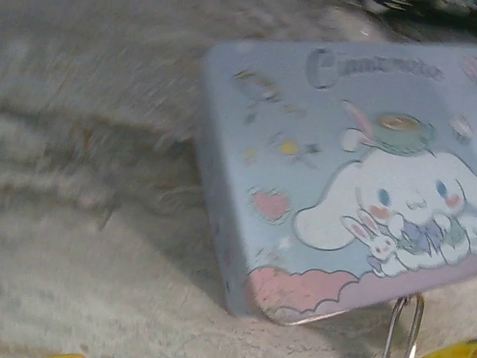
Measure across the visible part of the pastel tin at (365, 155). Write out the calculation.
Physical span ~ 12.6 cm
Endpoints: (343, 44), (394, 297)
Span in pixels = sqrt((394 - 343)**2 + (297 - 44)**2) = 258 px
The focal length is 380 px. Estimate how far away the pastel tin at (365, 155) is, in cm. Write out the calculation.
Depth = focal length * physical span / span in pixels = 380 * 12.6 / 258 = 18.6 cm
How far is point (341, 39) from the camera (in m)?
0.29
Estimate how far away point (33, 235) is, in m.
0.20
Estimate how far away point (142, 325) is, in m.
0.20
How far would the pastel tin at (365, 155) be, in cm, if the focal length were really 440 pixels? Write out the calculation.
Depth = focal length * physical span / span in pixels = 440 * 12.6 / 258 = 21.5 cm
